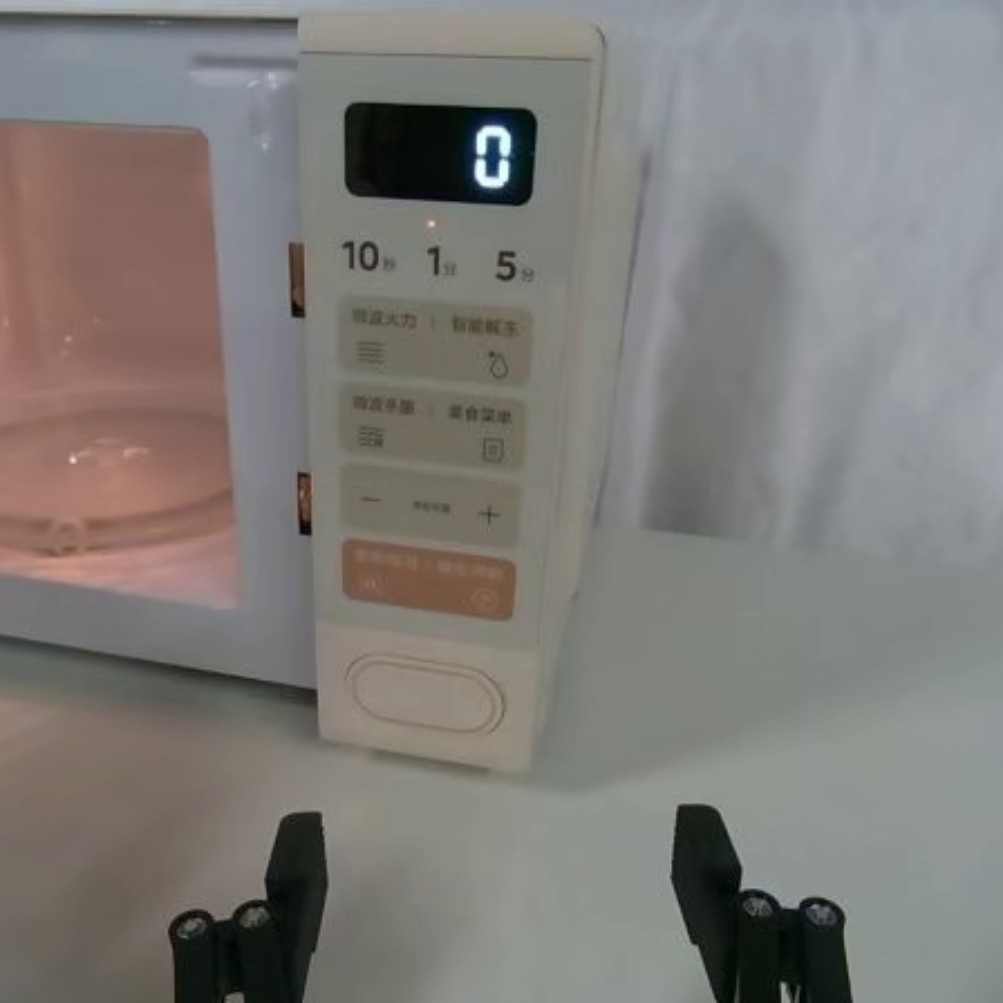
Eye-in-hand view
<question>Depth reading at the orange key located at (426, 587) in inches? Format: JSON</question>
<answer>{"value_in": 11.6}</answer>
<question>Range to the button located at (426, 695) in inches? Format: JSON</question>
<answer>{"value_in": 12.4}</answer>
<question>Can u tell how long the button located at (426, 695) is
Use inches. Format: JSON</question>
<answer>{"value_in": 2.2}</answer>
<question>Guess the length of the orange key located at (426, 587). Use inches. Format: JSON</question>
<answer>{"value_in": 2.3}</answer>
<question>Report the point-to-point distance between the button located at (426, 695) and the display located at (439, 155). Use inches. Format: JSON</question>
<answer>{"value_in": 7.0}</answer>
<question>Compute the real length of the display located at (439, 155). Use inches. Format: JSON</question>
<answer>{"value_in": 2.1}</answer>
